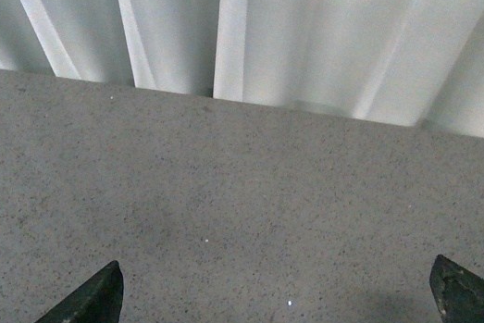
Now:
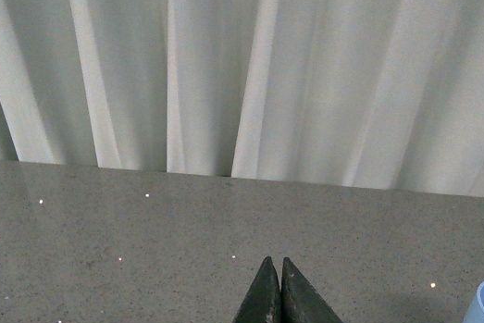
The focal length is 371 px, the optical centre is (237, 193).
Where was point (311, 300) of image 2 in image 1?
on the gripper
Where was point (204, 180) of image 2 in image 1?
[177, 102]
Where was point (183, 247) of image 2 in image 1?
[132, 203]
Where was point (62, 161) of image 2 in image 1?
[11, 66]
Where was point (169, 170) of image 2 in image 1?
[137, 85]
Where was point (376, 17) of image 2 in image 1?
out of view
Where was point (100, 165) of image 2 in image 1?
[56, 74]
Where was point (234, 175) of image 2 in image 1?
[216, 95]
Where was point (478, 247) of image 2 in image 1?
out of view
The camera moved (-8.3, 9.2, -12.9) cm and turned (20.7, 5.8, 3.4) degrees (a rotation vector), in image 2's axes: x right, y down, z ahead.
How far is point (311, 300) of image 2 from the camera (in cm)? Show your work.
In image 1: it moves with the camera, so can't triangulate
Depth ≈ 8.0 cm
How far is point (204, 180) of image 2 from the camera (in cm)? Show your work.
In image 1: (177, 102)
Lens distortion: small
With the camera's turn undone = (177, 102) rotated by (-20.7, -5.8, -3.4) degrees = (138, 242)
Shift in x = 138 - 204 = -66 px
Pixels from centre = 138 - 237 = -99 px
Depth = (focal length × move right - pixels from centre × move ahead) / shift = (371 × (-8.3) - (-99) × (-12.9)) / (-66) = (-3079.3 - 1277.1) / (-66) = -4356.4 / (-66) = 66.0 cm
